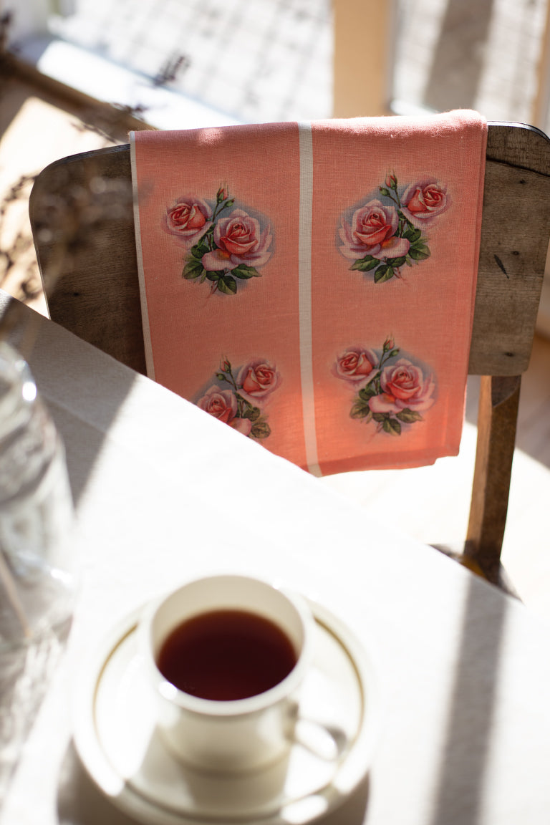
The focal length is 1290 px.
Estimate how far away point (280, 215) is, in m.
0.927
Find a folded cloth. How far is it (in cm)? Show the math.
Location: (316, 281)
Edges: (185, 133), (457, 452)
Span in pixels = √((457 − 185)² + (452 − 133)²) = 419 px
Physical span ≈ 30.9 cm
Depth = focal length × physical span / span in pixels = 1290 × 30.9 / 419 = 95.1 cm
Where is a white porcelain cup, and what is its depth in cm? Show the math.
Location: (234, 717)
Edges: (228, 771), (230, 575)
Span in pixels = √((230 − 228)² + (771 − 575)²) = 196 px
Physical span ≈ 10.0 cm
Depth = focal length × physical span / span in pixels = 1290 × 10.0 / 196 = 65.8 cm
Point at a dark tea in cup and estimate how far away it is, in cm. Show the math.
Location: (226, 655)
Edges: (158, 658), (295, 652)
Span in pixels = √((295 − 158)² + (658 − 652)²) = 137 px
Physical span ≈ 7.2 cm
Depth = focal length × physical span / span in pixels = 1290 × 7.2 / 137 = 67.8 cm
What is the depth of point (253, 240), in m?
0.933
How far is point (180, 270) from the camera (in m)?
0.930
